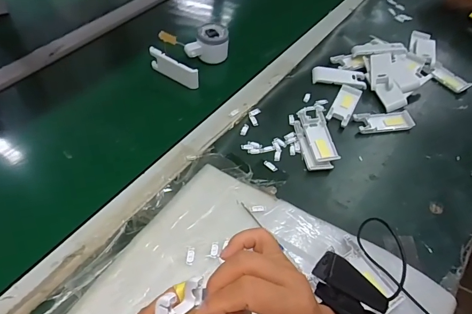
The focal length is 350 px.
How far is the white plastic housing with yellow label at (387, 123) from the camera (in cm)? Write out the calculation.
Opposite edges: (353, 120), (410, 115)
Real size ≈ 10.2 cm
Size in the image = √((410 − 353)² + (120 − 115)²) = 57 px
Depth = focal length × real size ÷ size in the image = 350 × 10.2 ÷ 57 = 62.6 cm
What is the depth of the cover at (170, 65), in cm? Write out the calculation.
Opposite edges: (149, 53), (198, 79)
Real size ≈ 10.0 cm
Size in the image = √((198 − 149)² + (79 − 53)²) = 55 px
Depth = focal length × real size ÷ size in the image = 350 × 10.0 ÷ 55 = 63.6 cm
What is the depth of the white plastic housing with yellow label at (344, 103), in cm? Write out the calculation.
Opposite edges: (358, 89), (341, 126)
Real size ≈ 7.6 cm
Size in the image = √((358 − 341)² + (126 − 89)²) = 41 px
Depth = focal length × real size ÷ size in the image = 350 × 7.6 ÷ 41 = 64.9 cm
